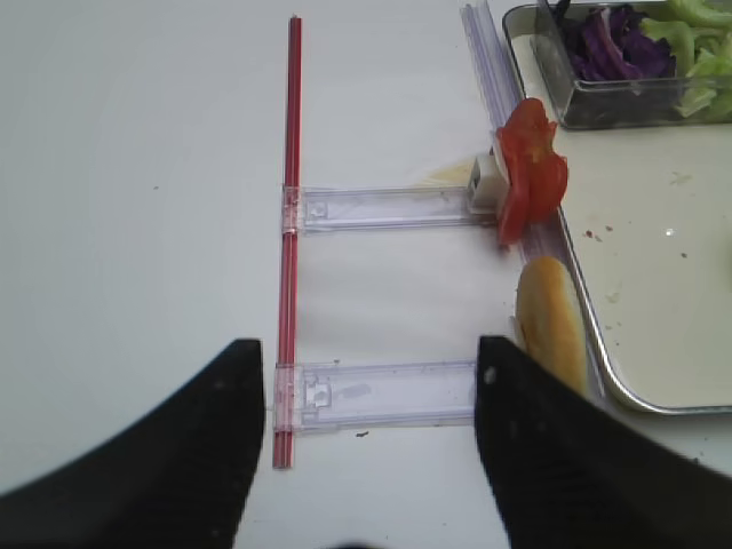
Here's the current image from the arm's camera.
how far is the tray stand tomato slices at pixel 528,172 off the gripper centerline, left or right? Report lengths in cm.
Right 10.6 centimetres.

